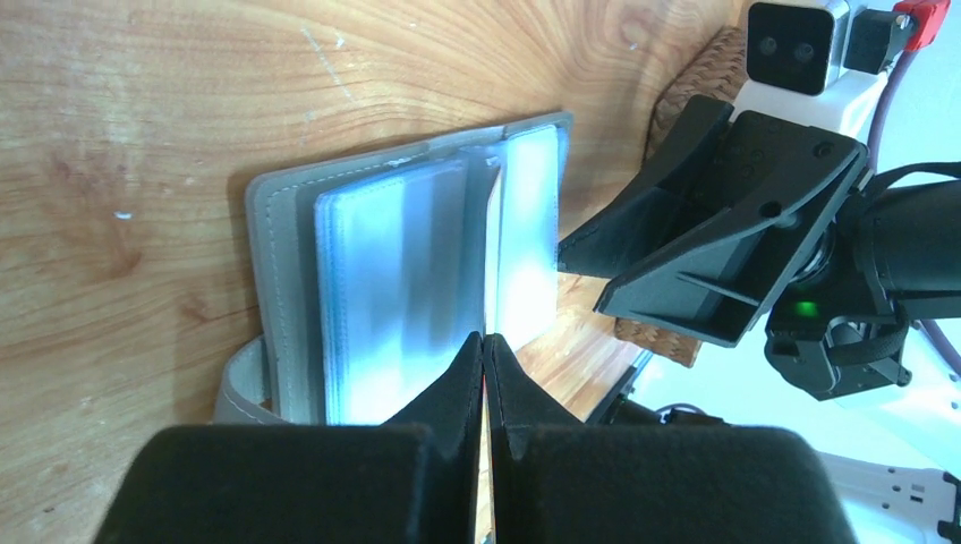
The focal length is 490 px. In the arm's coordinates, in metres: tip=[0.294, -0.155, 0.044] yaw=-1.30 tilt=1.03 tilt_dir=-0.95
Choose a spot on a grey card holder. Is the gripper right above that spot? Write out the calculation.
Grey card holder: at (405, 231)
Where the gripper would land: (426, 311)
Gap right in the picture: about -0.006 m
Gap up in the picture: about 0.032 m
Picture right, in the arm's axes = (cos(yaw), sin(yaw)) = (cos(-1.30), sin(-1.30)) = (0.267, -0.964)
Picture up, in the arm's axes = (-sin(yaw), cos(yaw)) = (0.964, 0.267)
Move = gap right * picture right + gap up * picture up = -0.006 * (0.267, -0.964) + 0.032 * (0.964, 0.267) = (0.029, 0.014) m
Target = tip + move = (0.294, -0.155) + (0.029, 0.014) = (0.323, -0.141) m
Length of the move = sqrt(0.029^2 + 0.014^2) = 0.032 m
Lined up (within 0.02 m)? 0.032 >= 0.02, so no
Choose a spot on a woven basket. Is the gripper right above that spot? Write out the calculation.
Woven basket: at (712, 78)
Where the gripper would land: (426, 311)
Gap right in the picture: about 0.310 m
Gap up in the picture: about 0.026 m
Picture right, in the arm's axes = (cos(yaw), sin(yaw)) = (cos(-1.30), sin(-1.30)) = (0.267, -0.964)
Picture up, in the arm's axes = (-sin(yaw), cos(yaw)) = (0.964, 0.267)
Move = gap right * picture right + gap up * picture up = 0.310 * (0.267, -0.964) + 0.026 * (0.964, 0.267) = (0.108, -0.292) m
Target = tip + move = (0.294, -0.155) + (0.108, -0.292) = (0.402, -0.447) m
Length of the move = sqrt(0.108^2 + (-0.292)^2) = 0.311 m
Lined up (within 0.02 m)? 0.311 >= 0.02, so no
